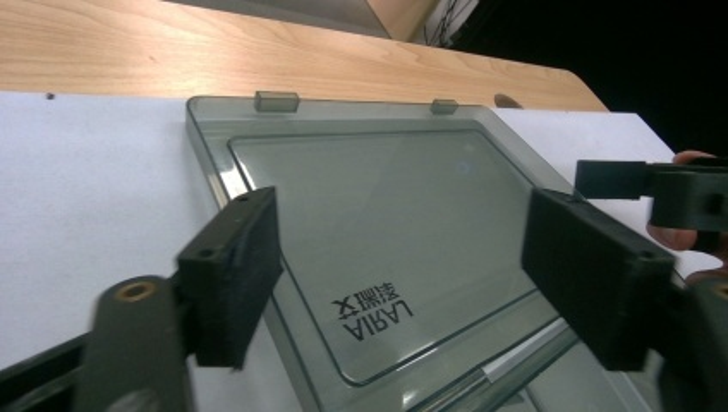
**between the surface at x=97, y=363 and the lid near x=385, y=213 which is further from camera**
lid near x=385, y=213

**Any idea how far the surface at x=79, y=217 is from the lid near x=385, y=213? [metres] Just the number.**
0.112

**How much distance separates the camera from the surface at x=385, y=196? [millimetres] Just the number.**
176

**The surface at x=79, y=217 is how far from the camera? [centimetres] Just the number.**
11.5

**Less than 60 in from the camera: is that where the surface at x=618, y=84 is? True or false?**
true

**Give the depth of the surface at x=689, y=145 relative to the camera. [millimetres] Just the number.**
894

